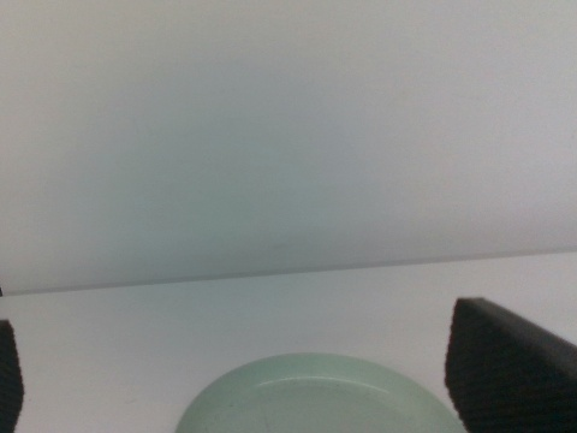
- the mint green bowl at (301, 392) distance (gripper tips) (mm): 312
